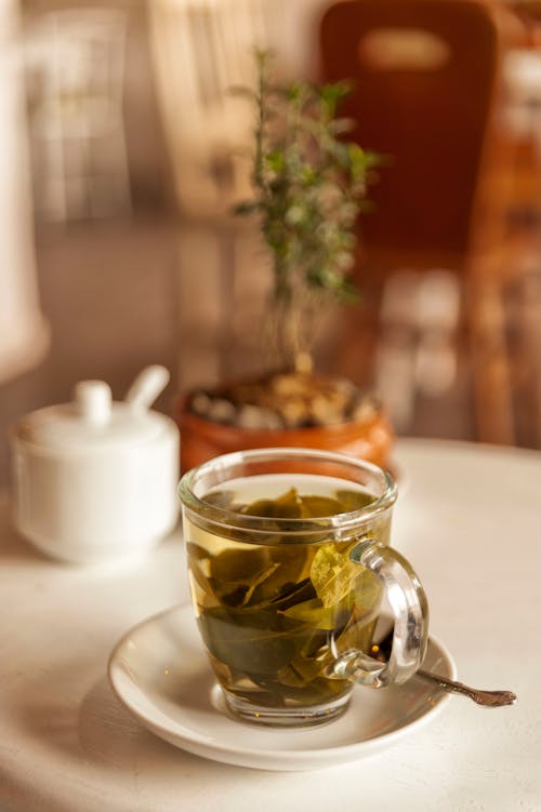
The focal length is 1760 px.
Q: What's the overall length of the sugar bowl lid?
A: Roughly 0.082 meters.
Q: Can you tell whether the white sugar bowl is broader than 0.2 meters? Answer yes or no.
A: No
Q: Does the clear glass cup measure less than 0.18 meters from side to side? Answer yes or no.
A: Yes
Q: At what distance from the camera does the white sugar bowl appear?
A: 0.891 meters or so.
